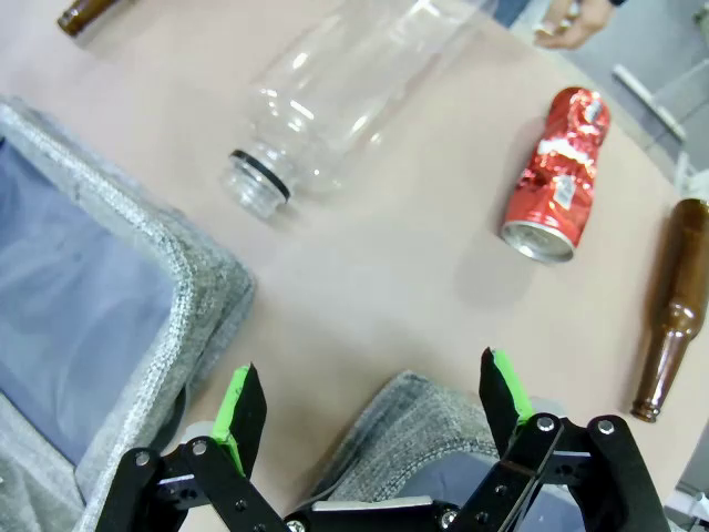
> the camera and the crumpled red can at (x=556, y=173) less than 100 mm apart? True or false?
false
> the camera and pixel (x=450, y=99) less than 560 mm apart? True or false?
true
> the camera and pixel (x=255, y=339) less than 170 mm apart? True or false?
false
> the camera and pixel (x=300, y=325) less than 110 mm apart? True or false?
false
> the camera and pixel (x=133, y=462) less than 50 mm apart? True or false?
false
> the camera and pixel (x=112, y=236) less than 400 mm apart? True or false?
true
